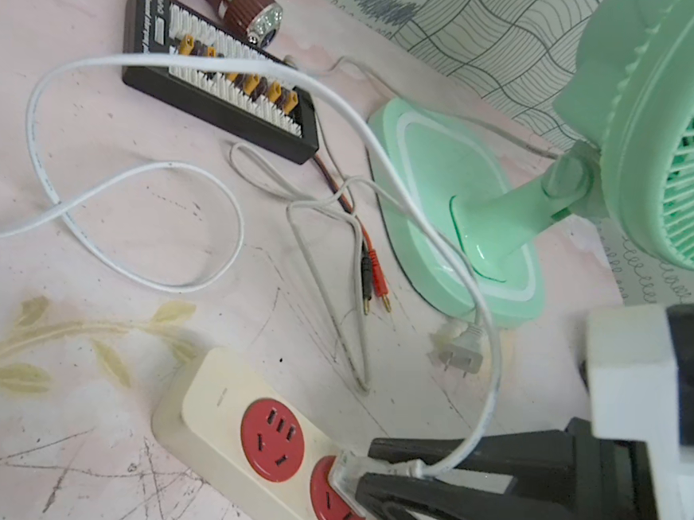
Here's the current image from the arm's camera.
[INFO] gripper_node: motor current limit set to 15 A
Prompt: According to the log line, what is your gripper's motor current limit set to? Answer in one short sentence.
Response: The motor current limit is set to 15 A.

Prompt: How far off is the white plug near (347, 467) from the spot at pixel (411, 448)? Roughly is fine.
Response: Roughly 3cm

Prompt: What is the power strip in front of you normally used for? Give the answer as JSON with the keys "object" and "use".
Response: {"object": "power strip", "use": "supplying mains power to several plugged-in devices"}

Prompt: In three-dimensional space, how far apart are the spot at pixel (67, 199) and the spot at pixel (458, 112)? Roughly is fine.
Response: Roughly 49cm

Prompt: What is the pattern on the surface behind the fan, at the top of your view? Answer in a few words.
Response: Dark wavy lines on white

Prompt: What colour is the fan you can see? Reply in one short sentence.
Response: The fan is mint green.

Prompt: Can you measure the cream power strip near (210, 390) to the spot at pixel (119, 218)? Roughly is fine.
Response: Roughly 10cm

